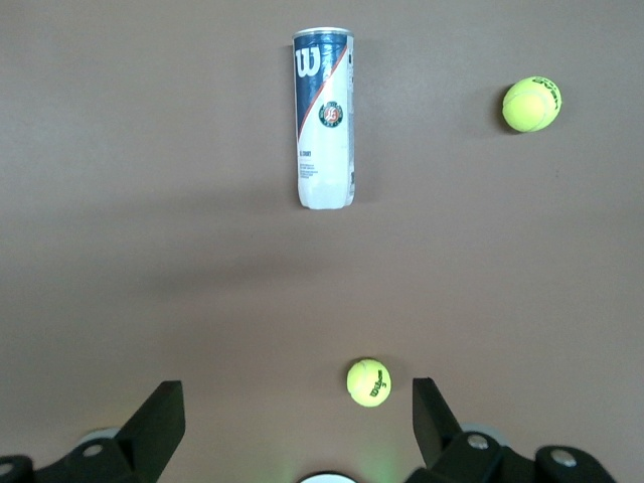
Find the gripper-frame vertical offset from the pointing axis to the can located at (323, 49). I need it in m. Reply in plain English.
The gripper's vertical error to the can located at (323, 49), expressed in its own frame, is 0.246 m up.
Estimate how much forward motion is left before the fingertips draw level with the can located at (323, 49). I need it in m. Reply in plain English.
The forward offset of the can located at (323, 49) from the gripper's fingertips along the gripper's axis is 0.308 m.
